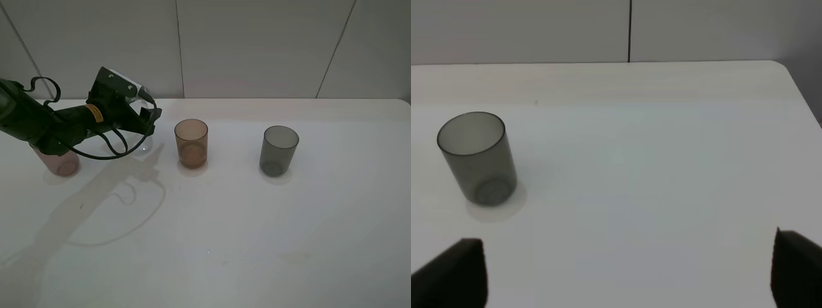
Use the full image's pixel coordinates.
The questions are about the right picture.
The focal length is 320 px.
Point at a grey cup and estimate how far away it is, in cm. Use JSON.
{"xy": [477, 159], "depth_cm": 35.3}
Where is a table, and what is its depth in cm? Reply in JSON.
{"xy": [655, 160], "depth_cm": 47.5}
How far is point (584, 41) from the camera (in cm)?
61.3
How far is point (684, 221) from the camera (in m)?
0.407
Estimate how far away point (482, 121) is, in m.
0.392
